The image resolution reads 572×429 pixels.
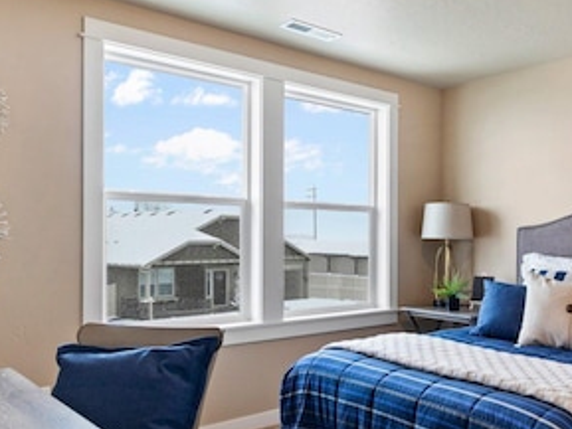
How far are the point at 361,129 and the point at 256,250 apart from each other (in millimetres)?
1297

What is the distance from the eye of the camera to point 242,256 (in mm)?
4070

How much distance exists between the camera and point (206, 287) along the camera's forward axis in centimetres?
396

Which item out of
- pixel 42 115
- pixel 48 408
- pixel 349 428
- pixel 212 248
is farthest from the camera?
pixel 212 248

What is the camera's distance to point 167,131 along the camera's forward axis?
387 centimetres

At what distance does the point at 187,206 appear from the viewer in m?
3.91

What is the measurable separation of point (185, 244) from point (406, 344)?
162 centimetres

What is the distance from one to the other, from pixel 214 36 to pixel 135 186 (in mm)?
995

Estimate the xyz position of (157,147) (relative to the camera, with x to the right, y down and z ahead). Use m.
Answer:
(-0.70, -0.39, 3.84)

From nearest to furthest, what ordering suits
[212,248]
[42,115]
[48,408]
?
[48,408]
[42,115]
[212,248]

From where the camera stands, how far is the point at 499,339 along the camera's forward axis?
309cm

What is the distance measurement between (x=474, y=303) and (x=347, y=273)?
950mm

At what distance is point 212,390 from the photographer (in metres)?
3.80

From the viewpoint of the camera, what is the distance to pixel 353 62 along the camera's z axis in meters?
4.36

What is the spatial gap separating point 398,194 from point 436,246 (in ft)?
1.86

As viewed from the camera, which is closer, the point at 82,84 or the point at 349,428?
the point at 349,428

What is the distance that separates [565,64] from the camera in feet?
12.9

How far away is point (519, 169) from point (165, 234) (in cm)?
242

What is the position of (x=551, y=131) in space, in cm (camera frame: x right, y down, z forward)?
(182, -58, 403)

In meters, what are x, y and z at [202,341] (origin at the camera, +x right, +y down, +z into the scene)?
(-0.25, 0.40, 2.07)

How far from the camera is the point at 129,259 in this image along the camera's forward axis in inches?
147

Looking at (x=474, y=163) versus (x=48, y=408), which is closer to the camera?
(x=48, y=408)
